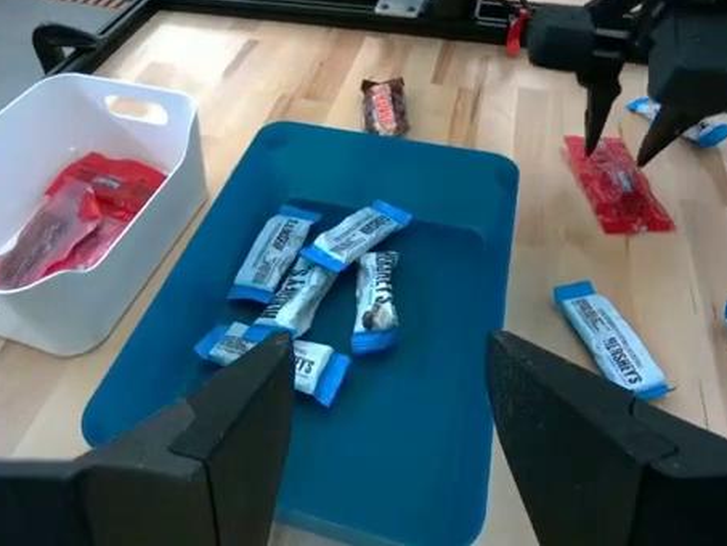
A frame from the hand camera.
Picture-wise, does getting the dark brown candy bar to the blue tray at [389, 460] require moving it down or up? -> down
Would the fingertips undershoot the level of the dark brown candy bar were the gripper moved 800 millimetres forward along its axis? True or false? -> False
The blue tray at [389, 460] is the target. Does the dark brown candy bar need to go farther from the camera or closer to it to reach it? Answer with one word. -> closer
